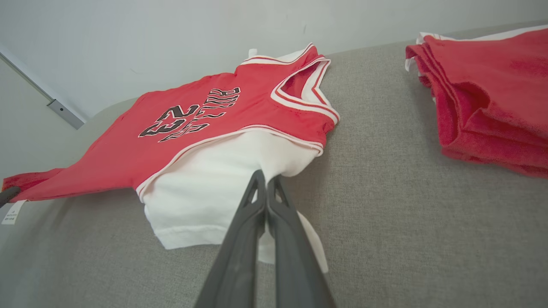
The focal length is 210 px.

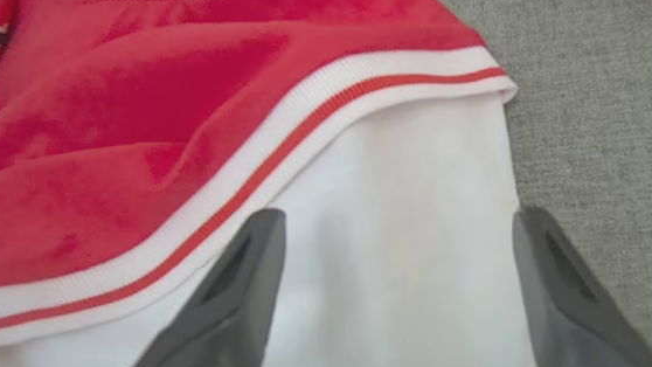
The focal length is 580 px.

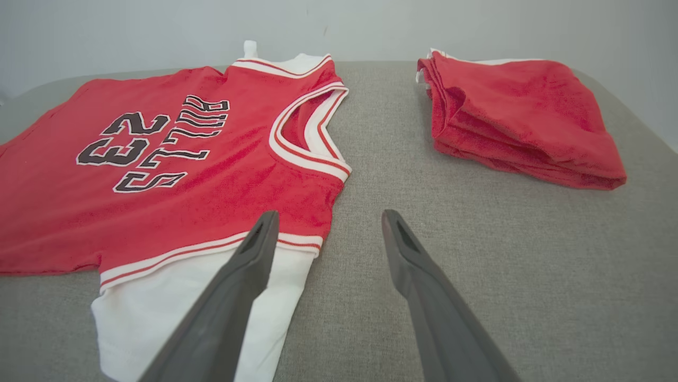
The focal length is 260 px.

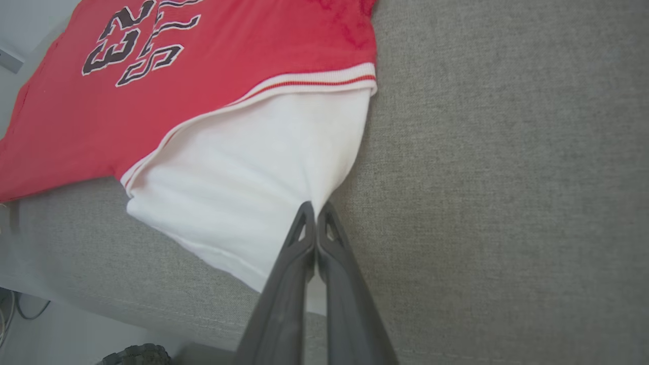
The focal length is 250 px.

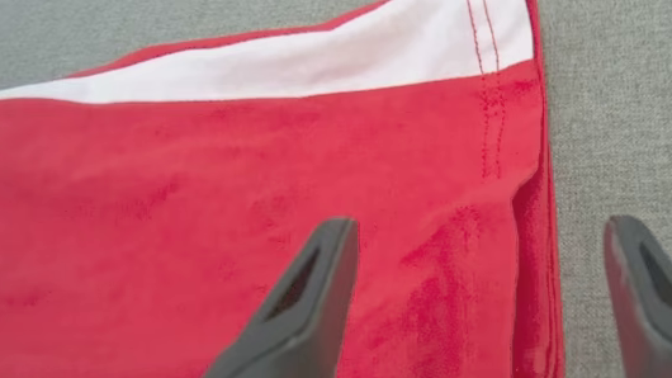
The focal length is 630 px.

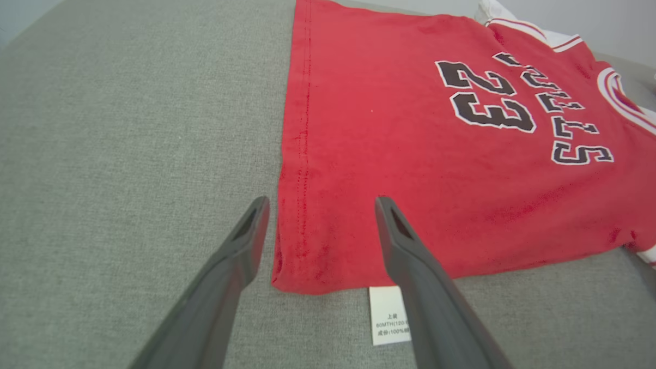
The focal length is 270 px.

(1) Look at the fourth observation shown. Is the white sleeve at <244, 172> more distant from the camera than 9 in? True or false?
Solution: False
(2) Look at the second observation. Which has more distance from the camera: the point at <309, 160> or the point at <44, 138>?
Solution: The point at <44, 138>
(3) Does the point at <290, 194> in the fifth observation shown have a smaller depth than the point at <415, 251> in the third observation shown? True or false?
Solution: False
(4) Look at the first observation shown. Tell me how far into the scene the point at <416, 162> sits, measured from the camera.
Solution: 6.4 in
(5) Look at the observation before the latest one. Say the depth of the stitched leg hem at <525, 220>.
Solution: 5.9 in
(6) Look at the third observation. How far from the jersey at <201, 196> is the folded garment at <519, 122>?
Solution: 10.0 in
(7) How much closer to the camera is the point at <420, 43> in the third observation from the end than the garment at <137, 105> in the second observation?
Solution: 1.2 in
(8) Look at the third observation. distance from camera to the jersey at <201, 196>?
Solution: 8.3 in
